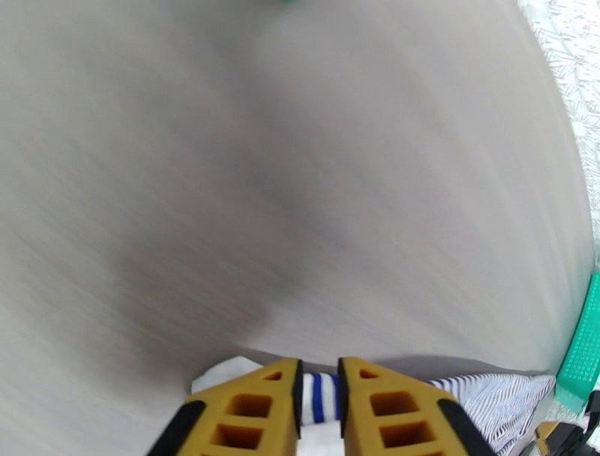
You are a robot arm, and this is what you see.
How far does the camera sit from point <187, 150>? 8.8 centimetres
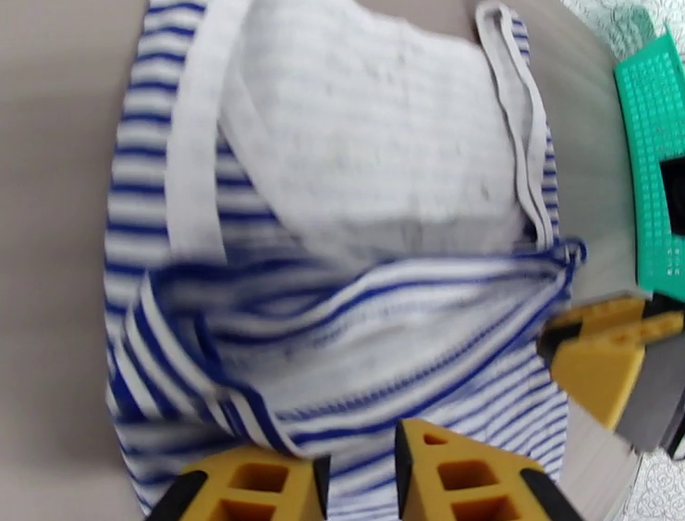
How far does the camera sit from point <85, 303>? 8.4 centimetres
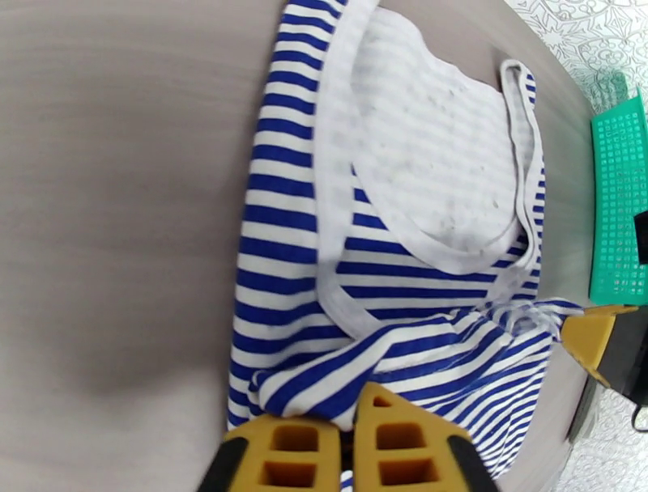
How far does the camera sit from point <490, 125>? 18.8 centimetres
